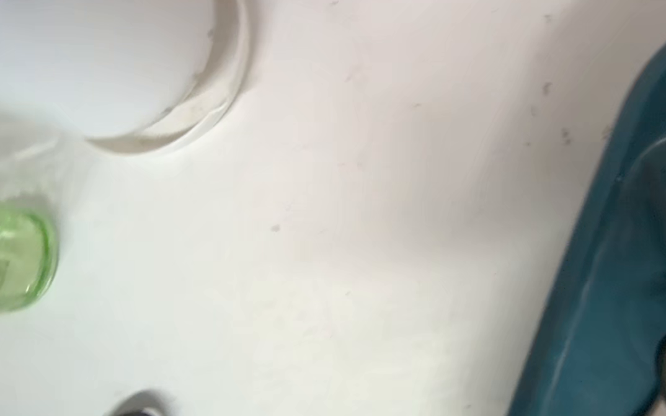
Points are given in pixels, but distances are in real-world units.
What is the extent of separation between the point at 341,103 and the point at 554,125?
10.4cm

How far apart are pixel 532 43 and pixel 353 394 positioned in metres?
0.175

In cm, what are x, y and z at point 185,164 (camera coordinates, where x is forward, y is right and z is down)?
(24.7, -7.4, -2.0)

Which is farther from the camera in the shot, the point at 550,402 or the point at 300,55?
the point at 300,55

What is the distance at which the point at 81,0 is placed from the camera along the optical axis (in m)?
0.174

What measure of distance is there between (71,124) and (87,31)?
0.178 ft

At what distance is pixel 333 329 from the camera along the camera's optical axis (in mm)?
200

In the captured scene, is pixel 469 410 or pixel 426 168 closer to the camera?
pixel 469 410

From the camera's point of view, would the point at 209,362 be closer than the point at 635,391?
No

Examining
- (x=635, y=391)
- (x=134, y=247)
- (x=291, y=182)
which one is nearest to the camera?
(x=635, y=391)

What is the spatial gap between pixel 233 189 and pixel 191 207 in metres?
0.025

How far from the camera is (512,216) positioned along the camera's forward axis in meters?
0.176

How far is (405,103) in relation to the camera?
20.5 centimetres

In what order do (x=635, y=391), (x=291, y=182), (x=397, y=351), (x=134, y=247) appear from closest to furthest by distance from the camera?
(x=635, y=391) < (x=397, y=351) < (x=291, y=182) < (x=134, y=247)

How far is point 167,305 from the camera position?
23.7 cm

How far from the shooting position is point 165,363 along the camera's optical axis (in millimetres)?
231

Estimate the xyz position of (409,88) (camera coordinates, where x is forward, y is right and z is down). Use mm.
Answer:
(205, 39, -55)

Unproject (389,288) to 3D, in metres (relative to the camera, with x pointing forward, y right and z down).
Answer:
(0.193, 0.028, 0.035)

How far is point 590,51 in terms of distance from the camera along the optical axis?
0.174 m

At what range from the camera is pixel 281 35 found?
0.238 metres

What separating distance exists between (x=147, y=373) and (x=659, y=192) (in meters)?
0.257

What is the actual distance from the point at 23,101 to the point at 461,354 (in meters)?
0.201

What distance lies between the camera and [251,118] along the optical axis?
0.237 meters
